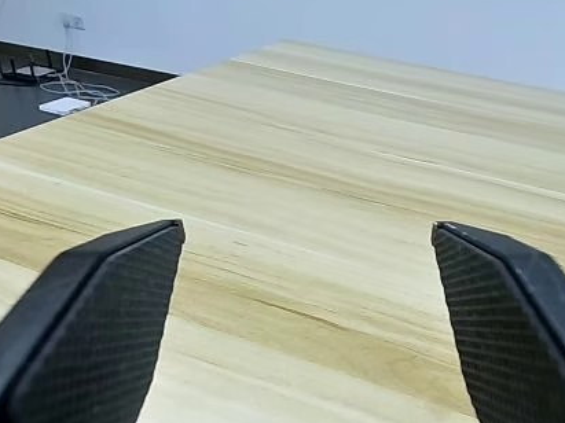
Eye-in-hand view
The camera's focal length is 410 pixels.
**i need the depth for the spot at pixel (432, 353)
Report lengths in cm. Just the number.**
20.6

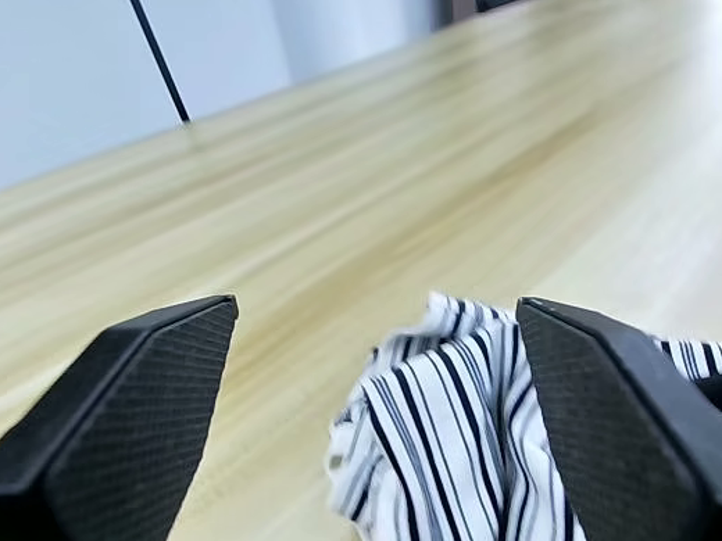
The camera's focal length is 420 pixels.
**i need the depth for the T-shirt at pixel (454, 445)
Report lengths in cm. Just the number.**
15.6

